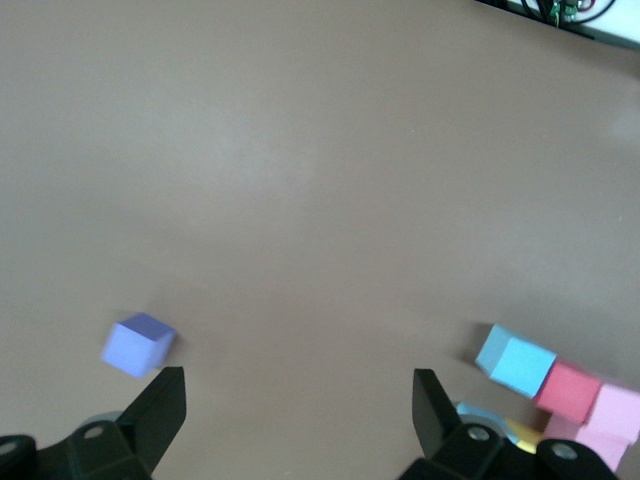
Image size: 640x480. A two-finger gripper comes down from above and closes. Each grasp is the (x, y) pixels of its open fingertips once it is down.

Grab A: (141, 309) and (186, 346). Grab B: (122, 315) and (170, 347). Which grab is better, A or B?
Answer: B

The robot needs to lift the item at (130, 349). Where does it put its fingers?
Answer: [[124, 314], [168, 351]]

